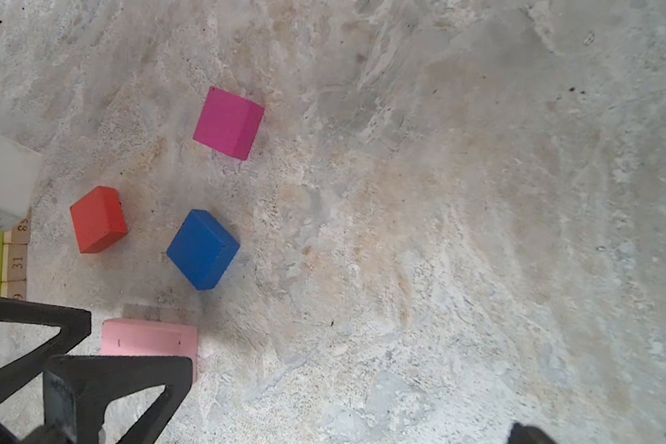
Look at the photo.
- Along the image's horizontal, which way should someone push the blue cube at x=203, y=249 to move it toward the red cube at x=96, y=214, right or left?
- Left
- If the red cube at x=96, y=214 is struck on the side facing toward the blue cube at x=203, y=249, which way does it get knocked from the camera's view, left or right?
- Left
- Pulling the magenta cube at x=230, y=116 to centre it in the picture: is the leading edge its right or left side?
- Right
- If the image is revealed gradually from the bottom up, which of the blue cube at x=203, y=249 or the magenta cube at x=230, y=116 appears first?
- The blue cube
